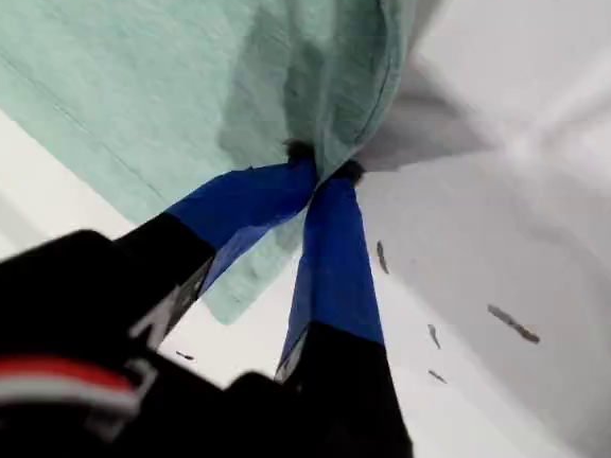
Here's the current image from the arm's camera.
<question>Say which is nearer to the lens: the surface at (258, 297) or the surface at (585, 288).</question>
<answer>the surface at (585, 288)</answer>
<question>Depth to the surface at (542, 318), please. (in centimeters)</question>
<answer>17.6 centimeters</answer>
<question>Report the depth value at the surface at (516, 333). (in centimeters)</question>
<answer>18.5 centimeters</answer>
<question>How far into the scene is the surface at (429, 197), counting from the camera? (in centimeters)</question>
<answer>17.6 centimeters</answer>
